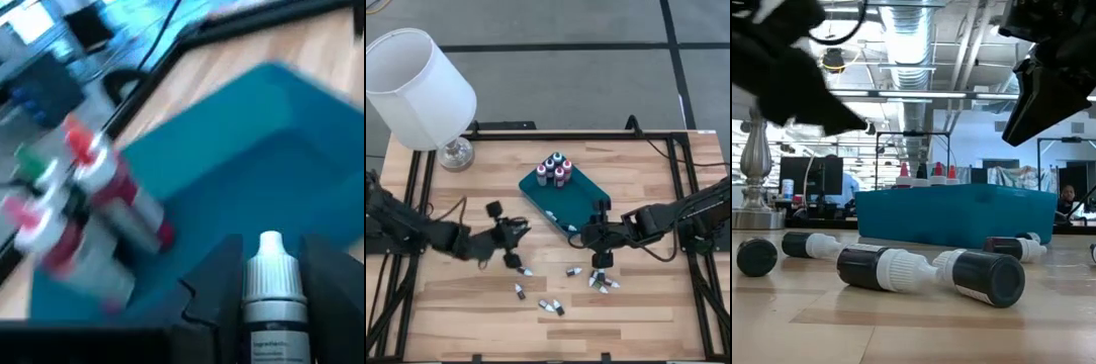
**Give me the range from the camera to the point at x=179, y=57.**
66.4cm.

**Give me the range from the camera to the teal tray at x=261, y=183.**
33.1cm.

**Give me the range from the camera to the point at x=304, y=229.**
21.0cm.

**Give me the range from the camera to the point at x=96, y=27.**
390.5cm.

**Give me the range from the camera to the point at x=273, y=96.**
36.0cm.

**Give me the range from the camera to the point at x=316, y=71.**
41.7cm.

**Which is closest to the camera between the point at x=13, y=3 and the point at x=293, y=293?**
The point at x=293, y=293.

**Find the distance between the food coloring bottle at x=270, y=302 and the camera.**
8.6cm.

